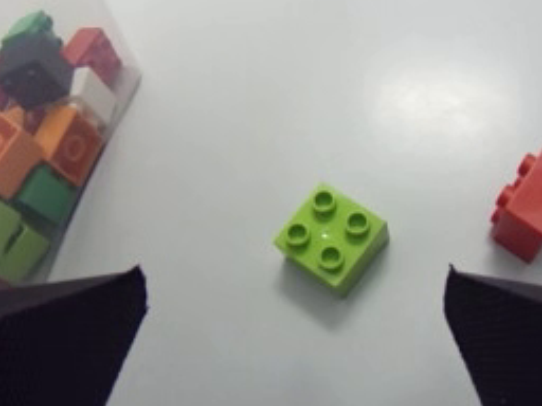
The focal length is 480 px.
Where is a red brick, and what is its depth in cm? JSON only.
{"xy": [538, 204], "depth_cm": 15.0}
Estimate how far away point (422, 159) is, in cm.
20.4
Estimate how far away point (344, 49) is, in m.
0.245
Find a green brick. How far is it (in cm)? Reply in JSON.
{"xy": [335, 237], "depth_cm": 17.6}
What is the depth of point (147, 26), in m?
0.298
